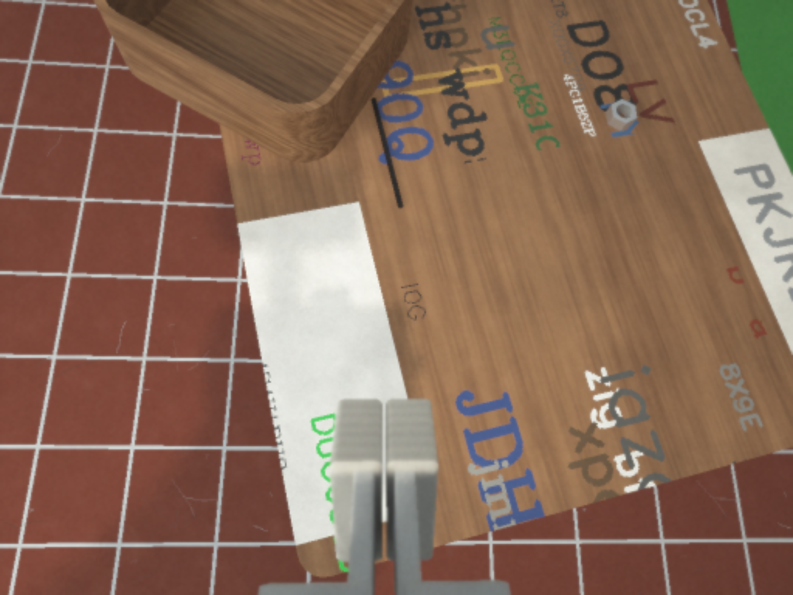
[request] I'm the arm. In my wrist camera, how far is the bin located at 265,58 above or below where I'm pointing? Write numbers in words.
[reply] thirty millimetres up
[request] How close are the fingertips to point 355,67, distance-wise? Write numbers in words.
[reply] two hundred fifty-five millimetres
[request] How far is the nut located at 623,109 displaced sideways from the gripper fingers? Write numbers in words.
[reply] one hundred fifty-seven millimetres right
